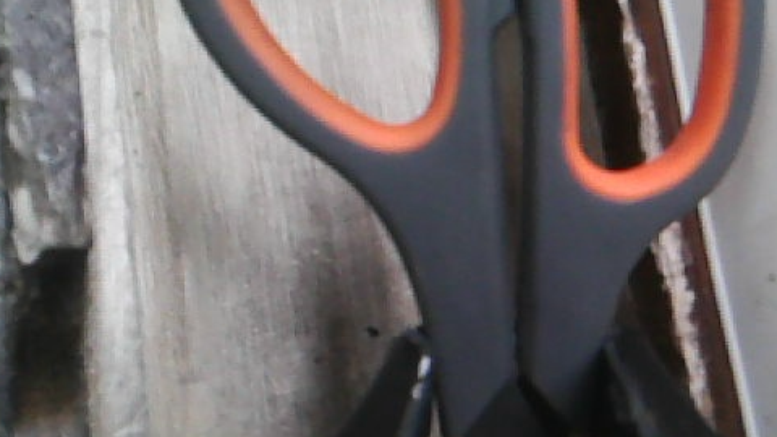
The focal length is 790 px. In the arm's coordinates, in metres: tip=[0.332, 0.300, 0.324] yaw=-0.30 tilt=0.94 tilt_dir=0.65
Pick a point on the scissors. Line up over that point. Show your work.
Scissors: pixel (526, 371)
Going straight down, the gripper lands at: (291, 428)
Error right in the picture ≈ -0.008 m (measured in the arm's xy plane; from this camera angle, the point appears right of the landing spot)
Error up in the picture ≈ 0.002 m
Picture right, in the arm's axes = (cos(yaw), sin(yaw)) = (cos(-0.30), sin(-0.30)) = (0.955, -0.296)
Picture up, in the arm's axes = (-sin(yaw), cos(yaw)) = (0.296, 0.955)
Move = error right × picture right + error up × picture up = -0.008 × (0.955, -0.296) + 0.002 × (0.296, 0.955) = (-0.007, 0.004) m
Goal = tip + move = (0.332, 0.300) + (-0.007, 0.004) = (0.325, 0.304) m
Distance to move = √((-0.007)² + 0.004²) = 0.008 m
Lined up before moving (within 0.02 m)? 0.008 < 0.02, so yes
